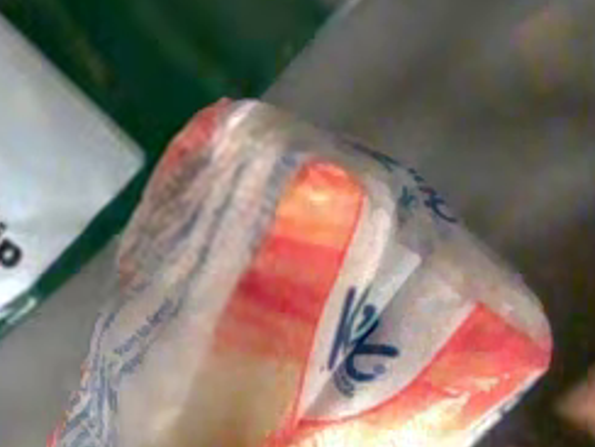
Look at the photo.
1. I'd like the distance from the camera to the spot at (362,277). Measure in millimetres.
It's 81 mm away.
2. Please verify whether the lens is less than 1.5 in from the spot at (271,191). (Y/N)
N
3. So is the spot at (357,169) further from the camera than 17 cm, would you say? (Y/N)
N
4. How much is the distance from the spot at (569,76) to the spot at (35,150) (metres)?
It comes to 0.094 m.
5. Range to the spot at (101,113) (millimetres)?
The spot at (101,113) sits about 125 mm away.
